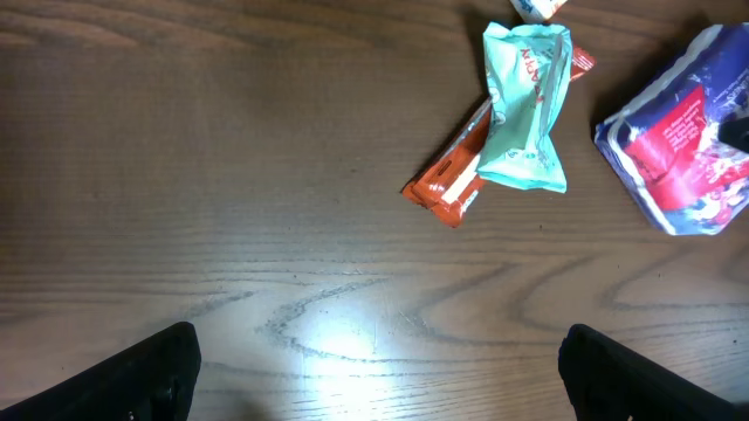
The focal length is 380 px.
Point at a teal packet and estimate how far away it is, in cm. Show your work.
Pixel: (529, 50)
Edges: (521, 188), (528, 24)
Apparent size = √((528 - 521)² + (188 - 24)²) = 164 px
Actual size ≈ 12.1 cm
Depth = focal length · actual size / apparent size = 380 · 12.1 / 164 = 28.0 cm
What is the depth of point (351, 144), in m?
0.293
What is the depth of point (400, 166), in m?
0.303
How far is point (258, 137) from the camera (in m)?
0.279
